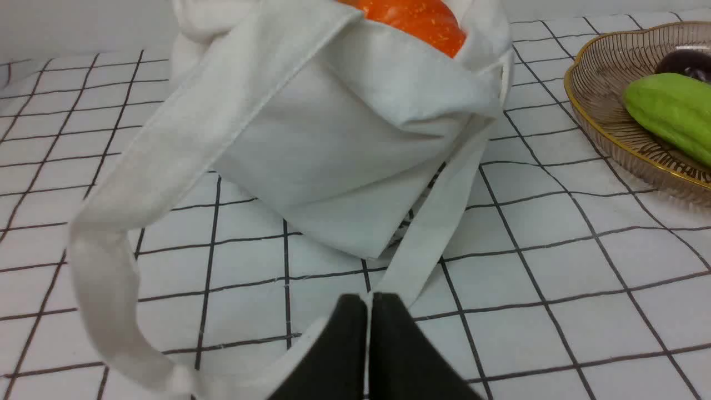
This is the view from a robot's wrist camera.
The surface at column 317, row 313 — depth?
277 millimeters.
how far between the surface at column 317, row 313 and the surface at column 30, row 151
289 millimeters.
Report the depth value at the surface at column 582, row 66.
422 millimeters.
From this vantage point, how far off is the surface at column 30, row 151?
403 millimeters.
